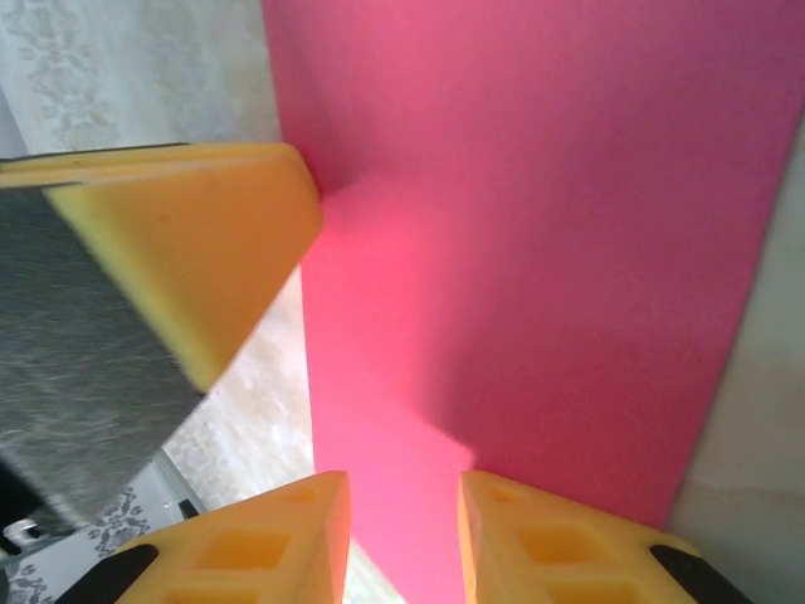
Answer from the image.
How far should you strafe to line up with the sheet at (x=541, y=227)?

1.9 cm right.

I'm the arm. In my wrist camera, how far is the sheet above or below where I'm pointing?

5.3 cm up.

